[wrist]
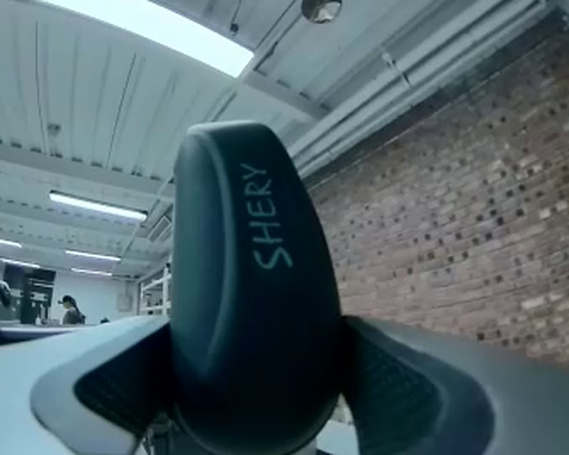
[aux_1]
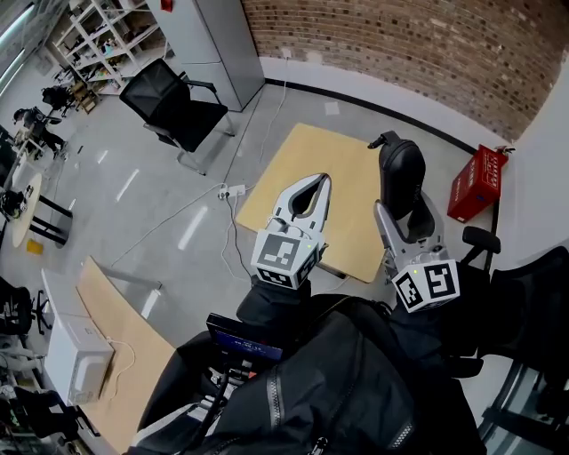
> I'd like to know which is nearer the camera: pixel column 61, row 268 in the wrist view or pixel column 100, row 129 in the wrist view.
Pixel column 100, row 129 in the wrist view.
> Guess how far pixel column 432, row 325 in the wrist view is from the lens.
Approximately 144 centimeters.
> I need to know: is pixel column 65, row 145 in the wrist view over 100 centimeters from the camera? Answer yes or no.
Yes.
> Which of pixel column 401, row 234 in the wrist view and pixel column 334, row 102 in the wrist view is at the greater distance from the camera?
Pixel column 334, row 102 in the wrist view.
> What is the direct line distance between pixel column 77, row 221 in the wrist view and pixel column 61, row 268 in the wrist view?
Approximately 167 centimeters.
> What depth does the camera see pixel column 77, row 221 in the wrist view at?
Approximately 347 centimeters.
